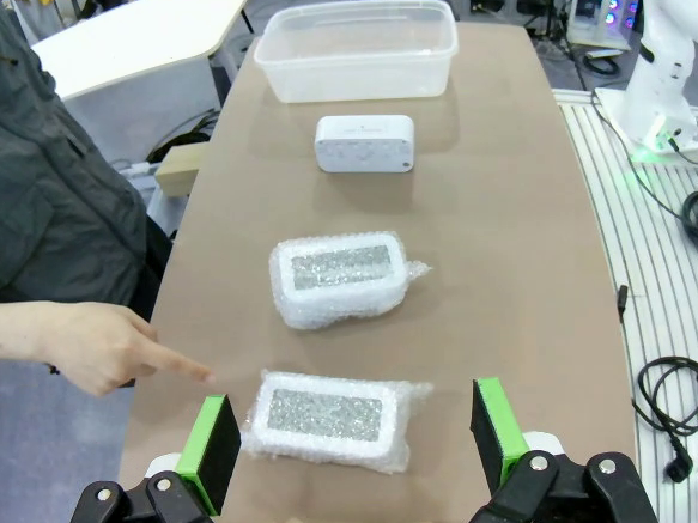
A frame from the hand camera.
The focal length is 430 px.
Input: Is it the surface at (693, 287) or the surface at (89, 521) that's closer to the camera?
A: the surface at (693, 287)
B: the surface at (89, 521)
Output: B: the surface at (89, 521)
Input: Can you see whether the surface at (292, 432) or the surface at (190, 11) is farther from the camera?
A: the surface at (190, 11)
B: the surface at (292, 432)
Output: A: the surface at (190, 11)
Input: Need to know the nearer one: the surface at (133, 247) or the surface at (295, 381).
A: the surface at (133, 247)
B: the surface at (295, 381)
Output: B: the surface at (295, 381)
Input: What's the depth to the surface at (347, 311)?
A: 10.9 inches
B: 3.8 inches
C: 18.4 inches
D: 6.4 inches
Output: C: 18.4 inches
